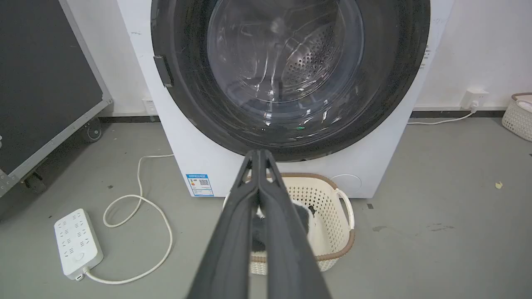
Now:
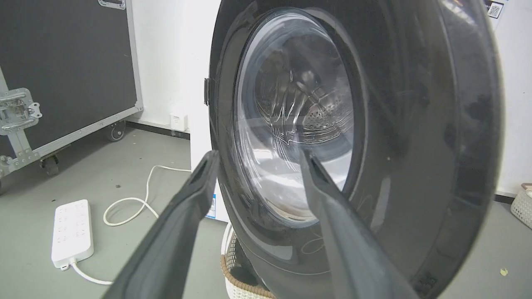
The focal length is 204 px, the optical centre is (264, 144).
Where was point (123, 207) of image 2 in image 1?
[121, 206]
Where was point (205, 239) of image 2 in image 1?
[209, 218]
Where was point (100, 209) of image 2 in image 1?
[98, 214]
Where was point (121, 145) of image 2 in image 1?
[102, 144]
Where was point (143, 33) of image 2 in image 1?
[83, 15]
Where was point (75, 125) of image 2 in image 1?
[44, 136]
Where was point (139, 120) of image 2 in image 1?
[112, 113]
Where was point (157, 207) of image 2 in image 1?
[155, 199]
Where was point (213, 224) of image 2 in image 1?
[213, 202]
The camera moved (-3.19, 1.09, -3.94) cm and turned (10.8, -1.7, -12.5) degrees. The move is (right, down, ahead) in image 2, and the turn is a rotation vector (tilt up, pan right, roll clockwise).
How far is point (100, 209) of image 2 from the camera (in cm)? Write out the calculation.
In image 1: (98, 214)
Lens distortion: too large to triangulate
Depth by eye ≈ 70.9 cm
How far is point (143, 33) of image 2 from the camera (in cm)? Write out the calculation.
In image 1: (83, 15)
Lens distortion: too large to triangulate
Depth by eye ≈ 102.2 cm
